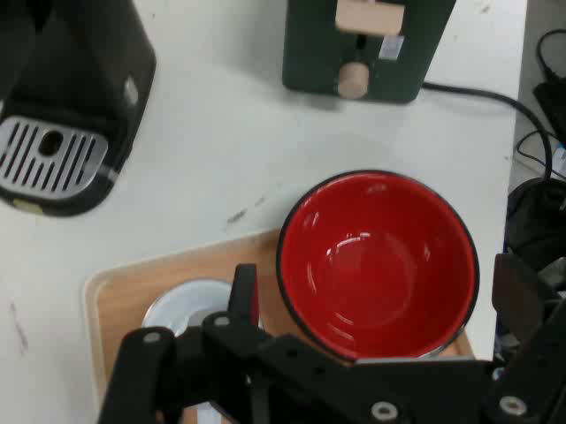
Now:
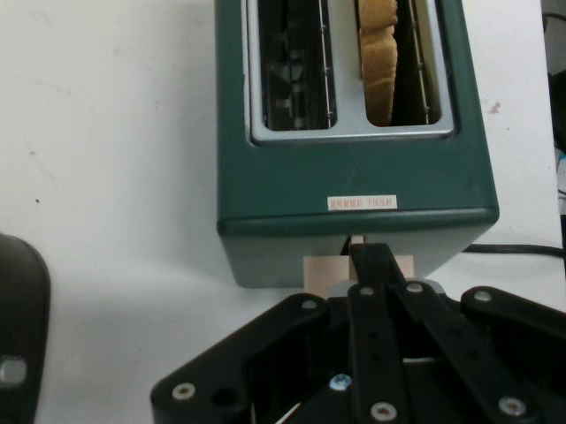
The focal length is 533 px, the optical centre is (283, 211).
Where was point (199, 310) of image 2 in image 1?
[253, 98]
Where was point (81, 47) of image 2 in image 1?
out of view
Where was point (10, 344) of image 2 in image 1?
[133, 74]
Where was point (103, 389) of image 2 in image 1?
[182, 133]
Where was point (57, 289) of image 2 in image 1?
[159, 70]
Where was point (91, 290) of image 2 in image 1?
[182, 74]
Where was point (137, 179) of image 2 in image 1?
[223, 13]
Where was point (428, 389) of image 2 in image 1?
on the gripper
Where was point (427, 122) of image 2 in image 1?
out of view
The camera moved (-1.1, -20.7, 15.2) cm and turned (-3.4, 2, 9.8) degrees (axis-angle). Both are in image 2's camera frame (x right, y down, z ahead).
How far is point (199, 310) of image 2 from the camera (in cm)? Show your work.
Match in image 1: (253, 98)
Lens distortion: small
With the camera's turn undone = (253, 98) rotated by (3.4, -2, -9.8) degrees = (212, 73)
Disparity in y = 73 - 310 = -237 px
Pixels from centre = 73 - 211 = -138 px
Depth = (focal length * move down - pixels from centre * move ahead) / disparity = (533 * (-20.7) - (-138) * 15.2) / (-237) = (-11033.1 - (-2097.6)) / (-237) = -8935.5 / (-237) = 37.7 cm
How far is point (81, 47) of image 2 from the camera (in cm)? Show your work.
Match in image 1: out of view, so can't triangulate
Depth by eye ~ 44.6 cm
